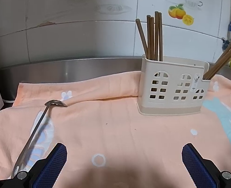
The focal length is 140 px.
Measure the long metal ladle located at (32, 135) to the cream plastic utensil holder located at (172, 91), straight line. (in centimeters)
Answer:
That's roughly 33.1 cm.
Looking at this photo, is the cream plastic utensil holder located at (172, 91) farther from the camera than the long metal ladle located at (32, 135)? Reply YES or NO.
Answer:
YES.
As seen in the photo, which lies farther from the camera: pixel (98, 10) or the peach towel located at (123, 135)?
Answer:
My answer is pixel (98, 10).
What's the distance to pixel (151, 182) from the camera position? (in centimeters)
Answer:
19.5 cm or so.
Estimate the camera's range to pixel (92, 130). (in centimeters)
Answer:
Approximately 30.3 cm.
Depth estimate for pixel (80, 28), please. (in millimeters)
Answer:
368 mm or so.
